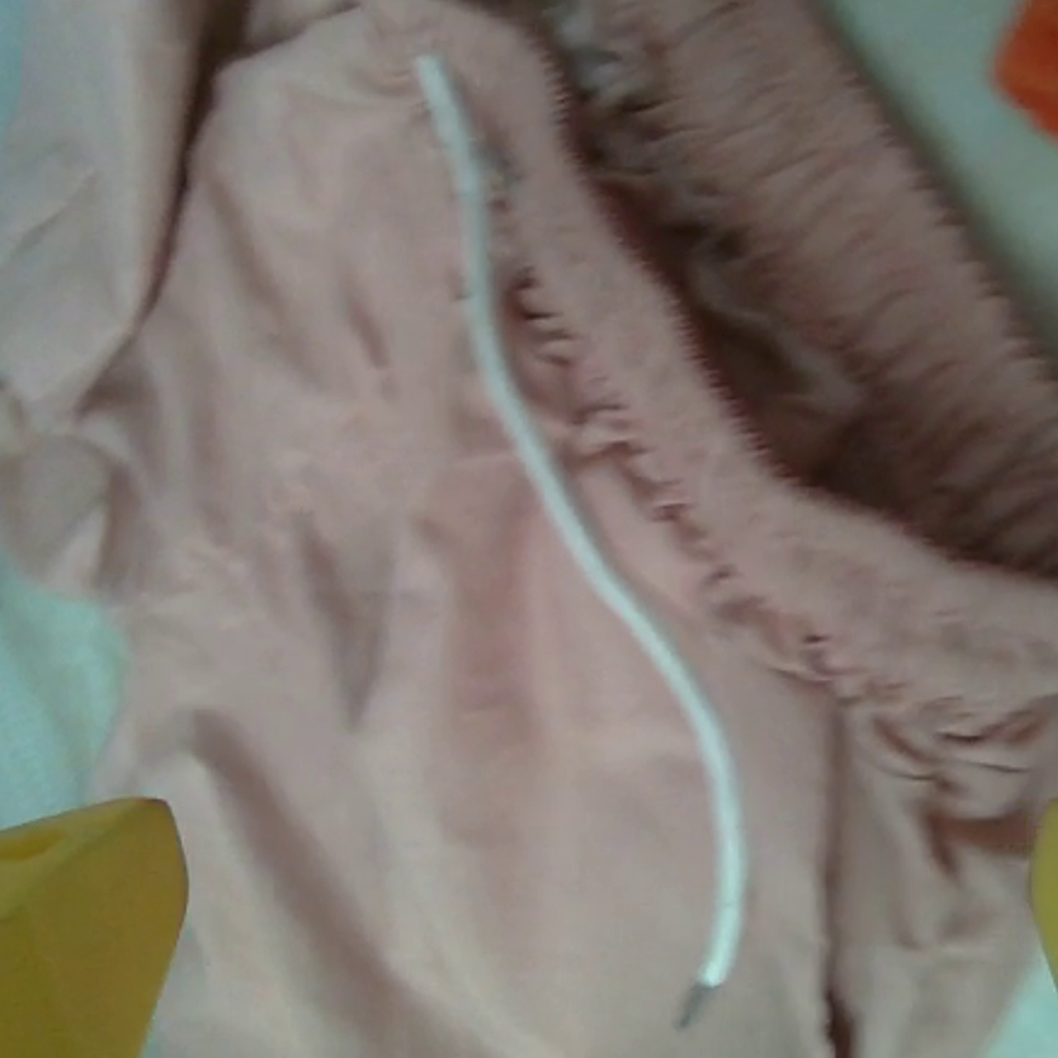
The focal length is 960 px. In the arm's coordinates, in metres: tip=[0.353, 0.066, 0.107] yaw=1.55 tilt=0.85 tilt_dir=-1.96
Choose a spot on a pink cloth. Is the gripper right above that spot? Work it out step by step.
Pink cloth: pixel (427, 768)
Spot straight below the gripper: (947, 668)
Offset right in the image ~ -0.128 m
Offset up in the image ~ -0.059 m
Image right, in the arm's axes = (cos(yaw), sin(yaw)) = (cos(1.55), sin(1.55)) = (0.021, 1.000)
Image up, in the arm's axes = (-sin(yaw), cos(yaw)) = (-1.000, 0.021)
Move = offset right * image right + offset up * image up = -0.128 * (0.021, 1.000) + (-0.059) * (-1.000, 0.021) = (0.056, -0.129) m
New position = tip + move = (0.353, 0.066) + (0.056, -0.129) = (0.409, -0.063) m
Length of the move = sqrt(0.056**2 + (-0.129)**2) = 0.141 m
Lined up (within 0.02 m)? 0.141 >= 0.02, so no
